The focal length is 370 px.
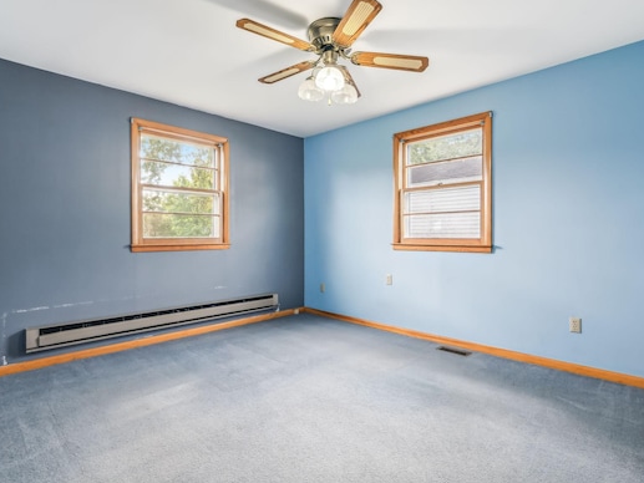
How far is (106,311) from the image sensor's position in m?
3.63

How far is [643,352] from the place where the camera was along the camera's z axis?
272cm

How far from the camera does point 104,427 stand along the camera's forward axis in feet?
7.23

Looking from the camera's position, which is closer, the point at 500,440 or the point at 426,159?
the point at 500,440

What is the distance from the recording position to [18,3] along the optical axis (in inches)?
90.5

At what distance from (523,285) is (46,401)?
3832mm

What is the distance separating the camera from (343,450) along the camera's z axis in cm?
196

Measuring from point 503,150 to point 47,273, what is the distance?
4.28m

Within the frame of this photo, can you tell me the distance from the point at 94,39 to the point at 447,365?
12.5 ft

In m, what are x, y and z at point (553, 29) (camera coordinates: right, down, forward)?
(1.62, -1.48, 2.53)

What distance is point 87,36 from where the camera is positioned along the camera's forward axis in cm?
268

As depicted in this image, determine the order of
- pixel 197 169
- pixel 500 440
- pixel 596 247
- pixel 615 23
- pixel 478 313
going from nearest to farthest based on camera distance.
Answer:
pixel 500 440 < pixel 615 23 < pixel 596 247 < pixel 478 313 < pixel 197 169

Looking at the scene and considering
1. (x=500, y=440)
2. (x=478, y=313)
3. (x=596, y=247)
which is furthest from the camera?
(x=478, y=313)

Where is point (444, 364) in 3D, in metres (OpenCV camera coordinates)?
(1.07, 1.08, 3.25)

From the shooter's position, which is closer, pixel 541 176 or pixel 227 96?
pixel 541 176

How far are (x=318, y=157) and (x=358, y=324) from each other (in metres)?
2.37

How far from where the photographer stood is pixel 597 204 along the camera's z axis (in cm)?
292

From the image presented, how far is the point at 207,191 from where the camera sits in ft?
14.4

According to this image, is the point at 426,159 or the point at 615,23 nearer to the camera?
the point at 615,23

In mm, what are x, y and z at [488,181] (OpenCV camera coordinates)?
(1616, -585, 3540)

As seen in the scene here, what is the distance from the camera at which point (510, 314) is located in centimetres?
341

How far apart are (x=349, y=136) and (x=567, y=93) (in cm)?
246

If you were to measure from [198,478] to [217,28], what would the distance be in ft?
8.87
